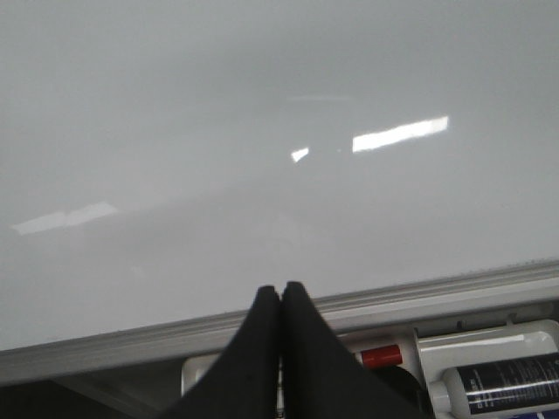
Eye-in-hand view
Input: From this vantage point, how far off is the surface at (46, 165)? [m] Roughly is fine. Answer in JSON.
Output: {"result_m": 0.23}
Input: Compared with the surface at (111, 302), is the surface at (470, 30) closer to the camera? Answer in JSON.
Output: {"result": true}
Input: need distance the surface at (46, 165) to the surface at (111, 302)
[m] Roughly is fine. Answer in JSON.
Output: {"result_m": 0.08}
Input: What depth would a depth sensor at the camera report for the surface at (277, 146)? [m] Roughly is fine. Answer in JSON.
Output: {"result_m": 0.22}
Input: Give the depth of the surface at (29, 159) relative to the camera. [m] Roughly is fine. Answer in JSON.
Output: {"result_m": 0.23}
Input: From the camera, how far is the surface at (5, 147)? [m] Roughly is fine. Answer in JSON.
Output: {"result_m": 0.23}
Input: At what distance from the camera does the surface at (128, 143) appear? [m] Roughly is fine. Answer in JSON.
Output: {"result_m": 0.23}
